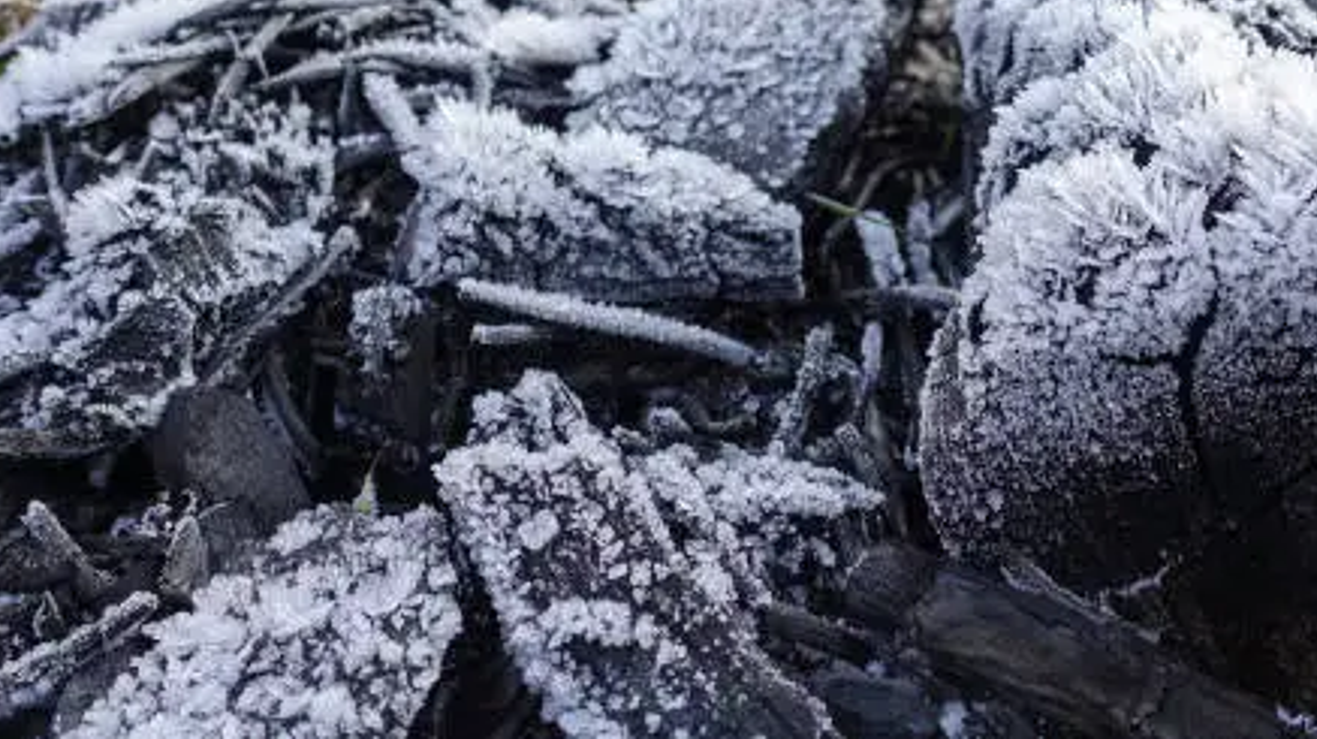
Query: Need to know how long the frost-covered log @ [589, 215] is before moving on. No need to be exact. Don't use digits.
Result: nine centimetres
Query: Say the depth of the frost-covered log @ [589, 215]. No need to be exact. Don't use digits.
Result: forty centimetres
